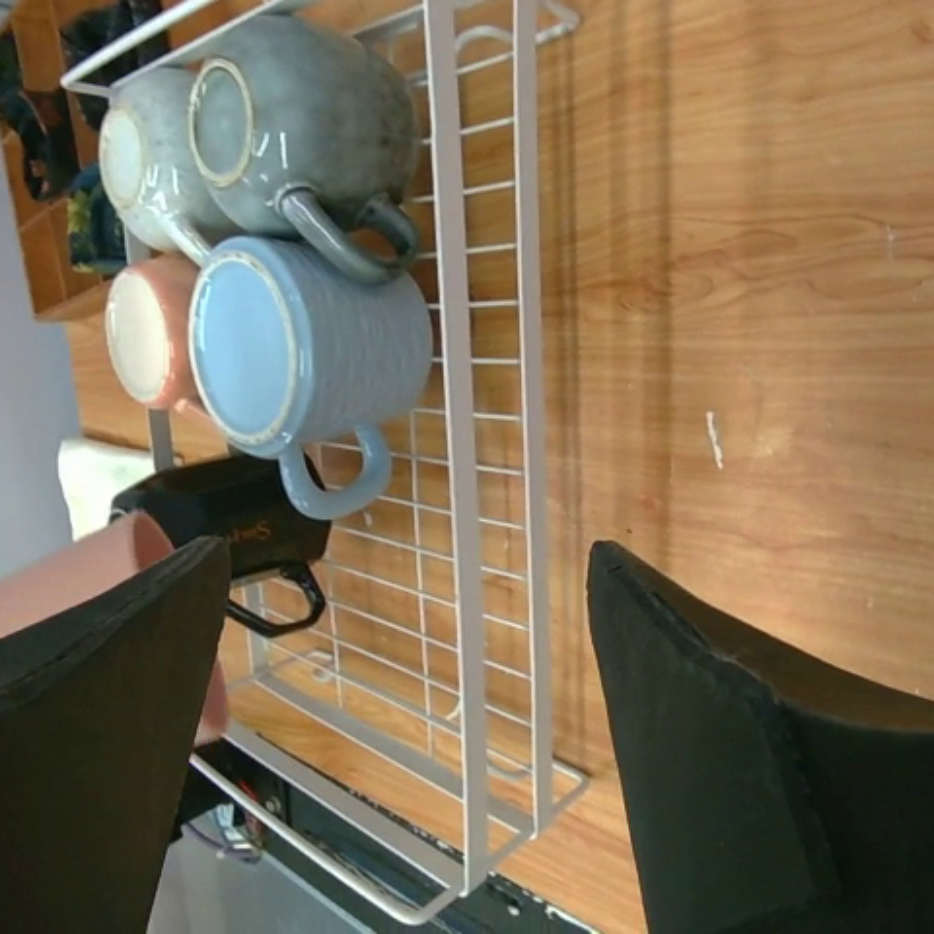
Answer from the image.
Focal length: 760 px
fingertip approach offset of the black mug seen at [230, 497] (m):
0.181
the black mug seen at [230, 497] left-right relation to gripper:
left
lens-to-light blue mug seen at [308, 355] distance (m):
0.324
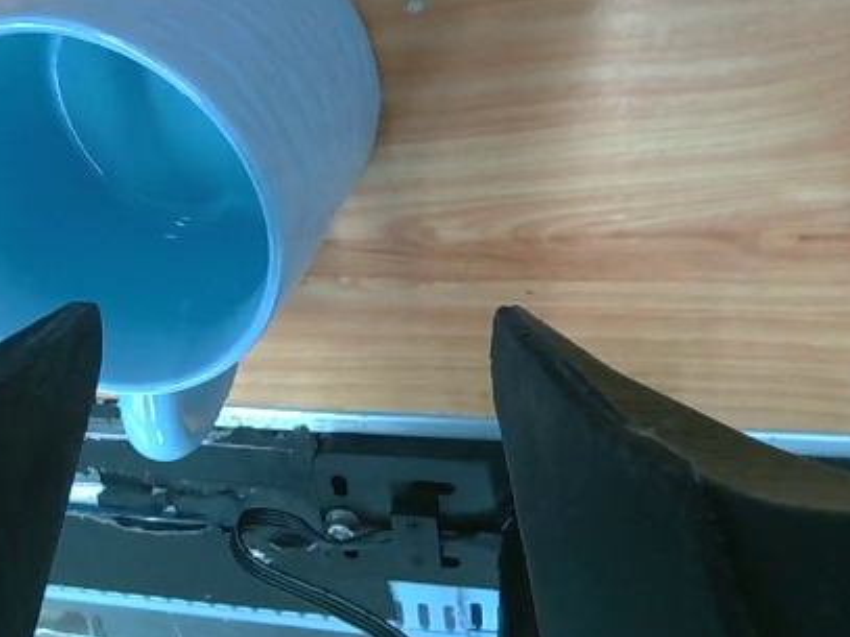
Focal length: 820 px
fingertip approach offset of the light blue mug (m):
0.100
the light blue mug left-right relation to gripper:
left
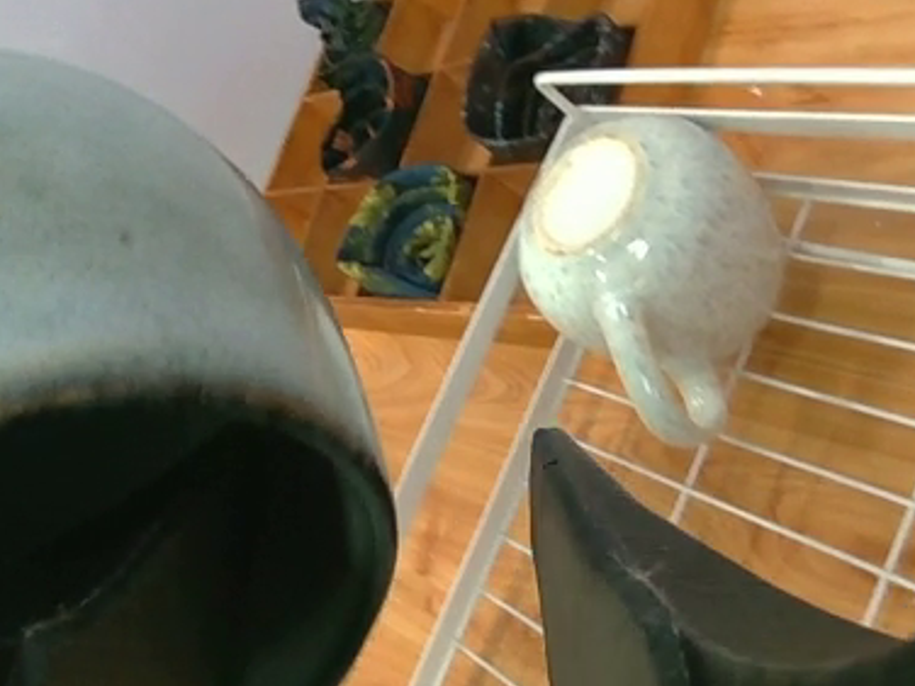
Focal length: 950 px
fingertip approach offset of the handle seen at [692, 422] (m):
0.118
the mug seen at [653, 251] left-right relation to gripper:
right
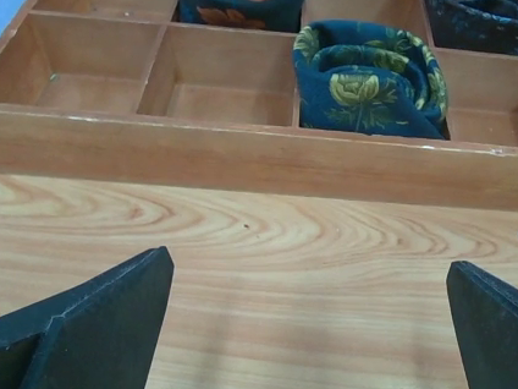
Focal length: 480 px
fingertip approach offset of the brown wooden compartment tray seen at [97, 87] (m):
0.180
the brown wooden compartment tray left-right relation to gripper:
left
